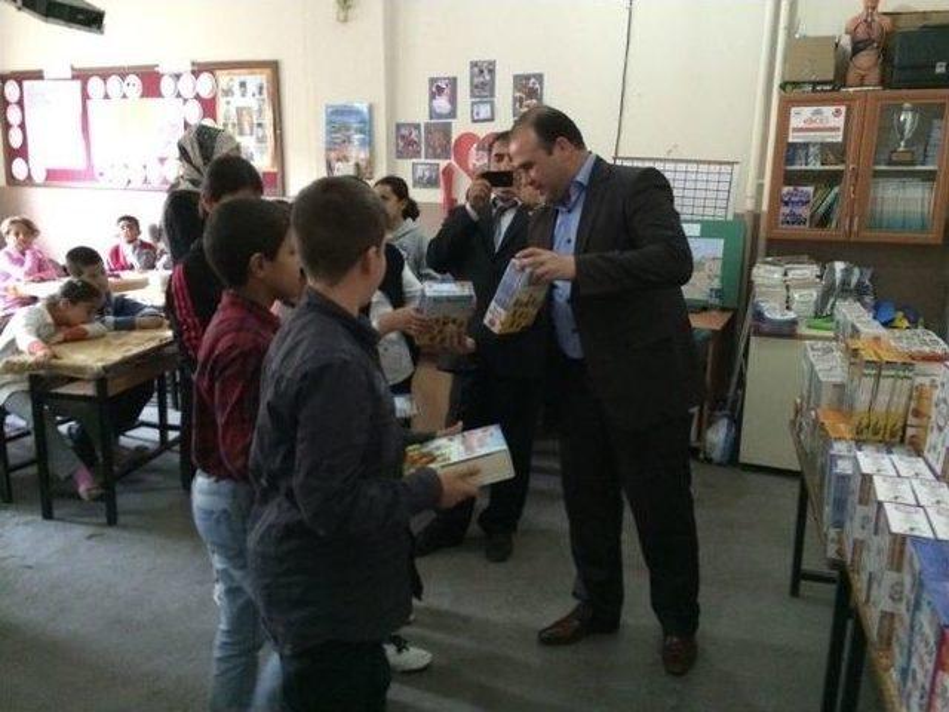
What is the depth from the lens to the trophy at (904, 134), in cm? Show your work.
Opposite edges: (908, 102), (901, 165)
Real size parallel to the image plane ≈ 30.1 cm
Apparent size = √((908 − 901)² + (165 − 102)²) = 63 px
Focal length ≈ 770 px
Depth = focal length × real size ÷ apparent size = 770 × 30.1 ÷ 63 = 367.9 cm
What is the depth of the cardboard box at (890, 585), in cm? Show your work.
Opposite edges: (909, 505), (881, 649)
Real size parallel to the image plane ≈ 25.4 cm
Apparent size = √((909 − 881)² + (649 − 505)²) = 147 px
Depth = focal length × real size ÷ apparent size = 770 × 25.4 ÷ 147 = 133.0 cm
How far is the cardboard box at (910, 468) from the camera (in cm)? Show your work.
Opposite edges: (890, 454), (936, 479)
Real size parallel to the image plane ≈ 10.7 cm
Apparent size = √((936 − 890)² + (479 − 454)²) = 52 px
Depth = focal length × real size ÷ apparent size = 770 × 10.7 ÷ 52 = 158.4 cm
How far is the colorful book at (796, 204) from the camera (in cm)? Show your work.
Opposite edges: (796, 185), (796, 228)
Real size parallel to the image plane ≈ 21.6 cm
Apparent size = 228 − 185 = 43 px
Depth = focal length × real size ÷ apparent size = 770 × 21.6 ÷ 43 = 386.8 cm
